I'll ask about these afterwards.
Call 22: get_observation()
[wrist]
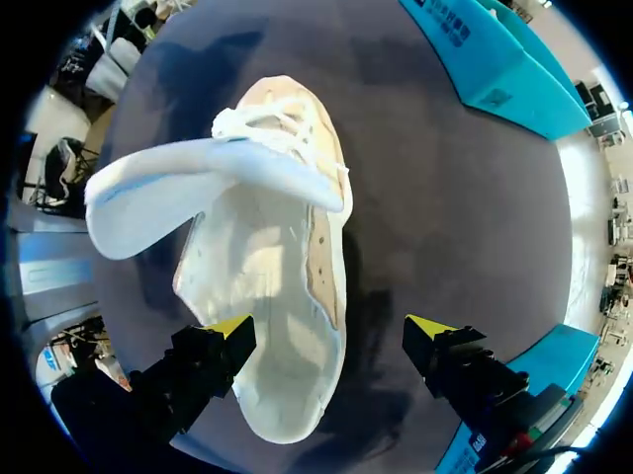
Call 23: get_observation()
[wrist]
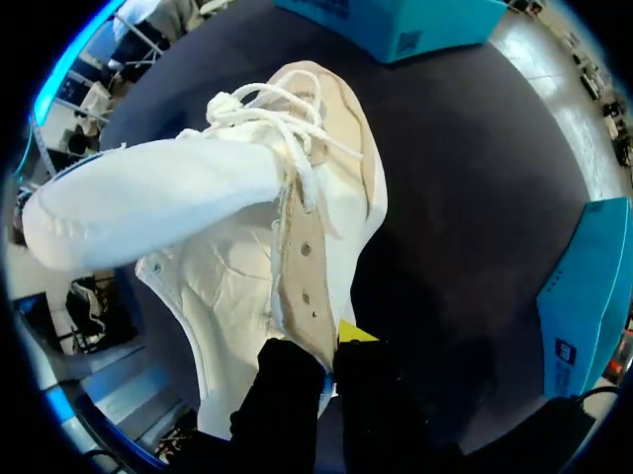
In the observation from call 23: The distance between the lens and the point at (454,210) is 8.1 inches.
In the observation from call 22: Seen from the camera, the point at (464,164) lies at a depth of 7.9 inches.
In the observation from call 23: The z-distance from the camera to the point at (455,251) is 8.1 inches.
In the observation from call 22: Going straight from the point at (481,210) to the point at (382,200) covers 5.2 inches.
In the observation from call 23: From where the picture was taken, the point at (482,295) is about 8.0 inches away.
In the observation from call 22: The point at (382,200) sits 7.8 inches from the camera.
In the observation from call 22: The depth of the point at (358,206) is 7.8 inches.
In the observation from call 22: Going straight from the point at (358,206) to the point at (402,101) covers 5.8 inches.
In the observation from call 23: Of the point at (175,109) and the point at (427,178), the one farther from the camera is the point at (175,109).
